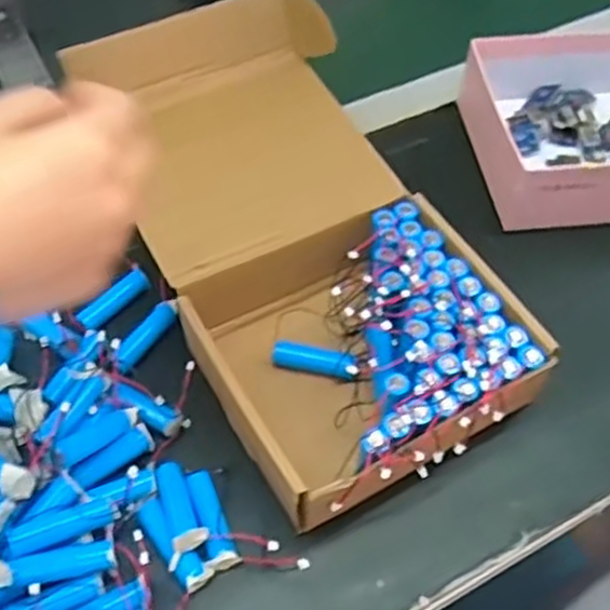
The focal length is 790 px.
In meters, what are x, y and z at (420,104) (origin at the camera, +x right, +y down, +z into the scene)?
(0.090, -0.157, 0.614)

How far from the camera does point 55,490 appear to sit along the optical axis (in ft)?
1.313

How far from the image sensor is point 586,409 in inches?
19.17

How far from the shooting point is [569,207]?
51.5cm

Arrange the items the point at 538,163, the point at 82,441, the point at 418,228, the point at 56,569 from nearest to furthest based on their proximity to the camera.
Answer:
the point at 56,569 → the point at 82,441 → the point at 418,228 → the point at 538,163

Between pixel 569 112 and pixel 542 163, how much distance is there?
4.4 centimetres

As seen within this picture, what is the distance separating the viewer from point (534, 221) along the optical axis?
0.520 meters

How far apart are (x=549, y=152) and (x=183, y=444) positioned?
34.1cm

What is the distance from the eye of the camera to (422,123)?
627 millimetres

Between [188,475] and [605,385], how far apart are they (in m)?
0.264

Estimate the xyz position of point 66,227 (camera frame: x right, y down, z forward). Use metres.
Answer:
(-0.085, -0.028, 0.280)

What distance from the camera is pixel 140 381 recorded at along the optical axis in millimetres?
443

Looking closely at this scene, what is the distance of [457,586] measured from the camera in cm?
40.0

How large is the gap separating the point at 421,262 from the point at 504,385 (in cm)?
8.8

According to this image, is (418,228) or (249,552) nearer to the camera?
(249,552)

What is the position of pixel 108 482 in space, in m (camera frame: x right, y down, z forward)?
(-0.104, 0.094, 0.416)

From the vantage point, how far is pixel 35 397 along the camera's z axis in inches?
17.13

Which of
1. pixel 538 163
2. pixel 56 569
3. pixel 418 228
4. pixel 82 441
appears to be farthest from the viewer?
pixel 538 163

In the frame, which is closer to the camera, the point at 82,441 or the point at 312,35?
the point at 82,441

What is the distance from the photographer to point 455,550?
41.3cm

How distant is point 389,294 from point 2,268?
21.9 cm

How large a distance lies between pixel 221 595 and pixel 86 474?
0.094 m

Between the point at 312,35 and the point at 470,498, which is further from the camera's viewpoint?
the point at 312,35
